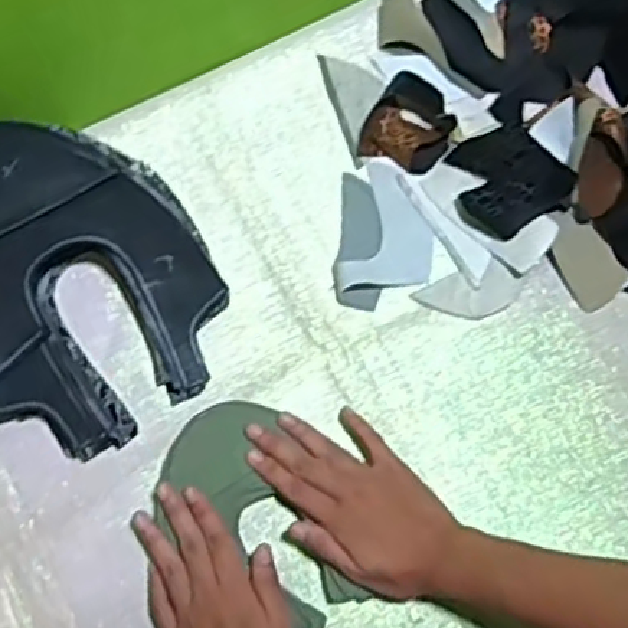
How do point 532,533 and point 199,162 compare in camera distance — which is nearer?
point 532,533

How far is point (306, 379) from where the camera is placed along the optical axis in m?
0.682

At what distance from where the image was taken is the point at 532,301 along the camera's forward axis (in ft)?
2.267

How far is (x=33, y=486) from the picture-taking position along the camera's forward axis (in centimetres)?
67.8

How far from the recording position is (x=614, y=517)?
2.156 feet

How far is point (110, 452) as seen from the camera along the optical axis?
68.0 centimetres

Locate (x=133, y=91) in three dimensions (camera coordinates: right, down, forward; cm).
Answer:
(-14.8, -18.4, 70.7)

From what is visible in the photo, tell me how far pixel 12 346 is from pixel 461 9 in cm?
46.6

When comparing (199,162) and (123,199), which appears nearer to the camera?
(123,199)

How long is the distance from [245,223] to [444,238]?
0.166 meters

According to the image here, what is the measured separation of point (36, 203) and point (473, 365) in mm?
353

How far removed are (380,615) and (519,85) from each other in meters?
0.447

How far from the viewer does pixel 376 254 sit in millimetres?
713

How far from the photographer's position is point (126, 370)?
27.39 inches

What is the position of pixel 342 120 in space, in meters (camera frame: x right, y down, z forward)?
(0.025, -0.170, 0.742)

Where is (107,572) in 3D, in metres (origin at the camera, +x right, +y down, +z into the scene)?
(-0.150, 0.188, 0.658)

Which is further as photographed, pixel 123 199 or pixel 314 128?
pixel 314 128

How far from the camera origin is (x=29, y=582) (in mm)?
660

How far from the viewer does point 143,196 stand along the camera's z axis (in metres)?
0.659

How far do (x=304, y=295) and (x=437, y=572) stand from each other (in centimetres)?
24.1

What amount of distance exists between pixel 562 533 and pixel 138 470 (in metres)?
0.324
